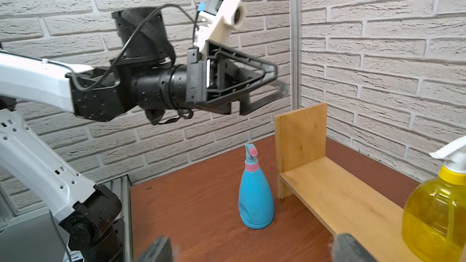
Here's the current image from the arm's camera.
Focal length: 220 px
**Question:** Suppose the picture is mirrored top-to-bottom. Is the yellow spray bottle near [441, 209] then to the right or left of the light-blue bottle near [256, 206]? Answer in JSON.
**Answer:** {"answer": "right"}

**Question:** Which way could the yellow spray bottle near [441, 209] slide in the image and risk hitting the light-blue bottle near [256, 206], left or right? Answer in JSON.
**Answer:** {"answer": "left"}

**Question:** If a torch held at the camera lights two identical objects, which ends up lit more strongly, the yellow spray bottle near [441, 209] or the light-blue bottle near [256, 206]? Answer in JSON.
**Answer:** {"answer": "the yellow spray bottle"}

